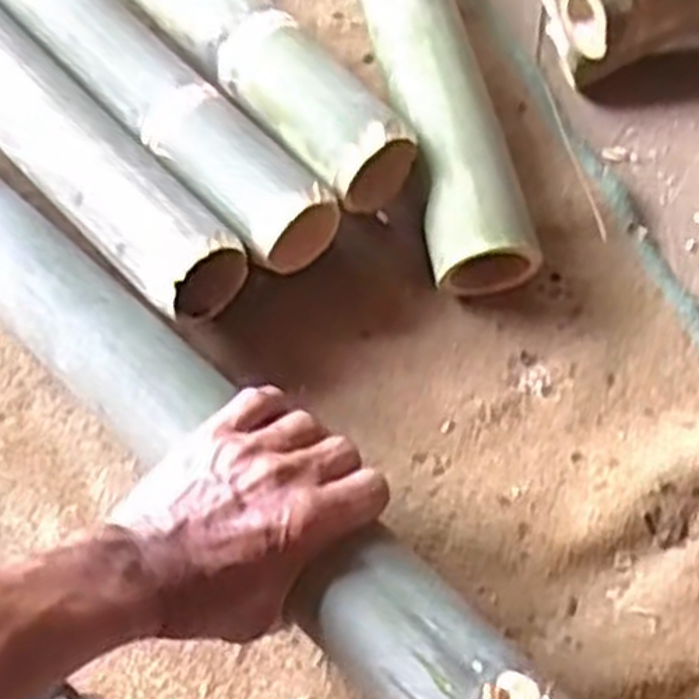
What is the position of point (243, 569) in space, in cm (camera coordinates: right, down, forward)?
(-5.0, 10.4, 49.6)

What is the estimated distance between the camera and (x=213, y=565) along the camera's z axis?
0.489 meters

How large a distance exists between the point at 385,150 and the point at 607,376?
0.202 metres

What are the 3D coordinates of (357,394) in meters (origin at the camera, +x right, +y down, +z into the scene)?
(0.005, 0.028, 0.653)

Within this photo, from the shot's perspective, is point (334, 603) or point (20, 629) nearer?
point (20, 629)

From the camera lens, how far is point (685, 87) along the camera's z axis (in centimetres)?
76.5

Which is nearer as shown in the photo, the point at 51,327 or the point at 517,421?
the point at 51,327

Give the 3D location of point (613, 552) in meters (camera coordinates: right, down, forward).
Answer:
(0.153, 0.118, 0.613)

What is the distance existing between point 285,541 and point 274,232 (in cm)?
21.0

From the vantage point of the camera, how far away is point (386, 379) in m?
0.659

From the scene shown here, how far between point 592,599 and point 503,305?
193 mm

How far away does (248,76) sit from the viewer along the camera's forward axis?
26.97 inches

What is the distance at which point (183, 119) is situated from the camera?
649 mm

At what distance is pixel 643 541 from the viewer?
61.4 cm

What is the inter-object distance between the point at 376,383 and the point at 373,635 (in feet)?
0.630

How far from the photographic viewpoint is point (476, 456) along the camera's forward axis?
64.1 cm

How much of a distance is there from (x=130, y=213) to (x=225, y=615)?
24.6cm

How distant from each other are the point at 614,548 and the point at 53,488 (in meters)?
0.337

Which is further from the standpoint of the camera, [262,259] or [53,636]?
[262,259]

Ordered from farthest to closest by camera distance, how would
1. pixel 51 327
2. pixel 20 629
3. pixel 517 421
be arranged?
pixel 517 421, pixel 51 327, pixel 20 629

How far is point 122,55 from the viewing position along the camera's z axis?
0.682m

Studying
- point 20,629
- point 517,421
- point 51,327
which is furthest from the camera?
point 517,421

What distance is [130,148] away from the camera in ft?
2.116
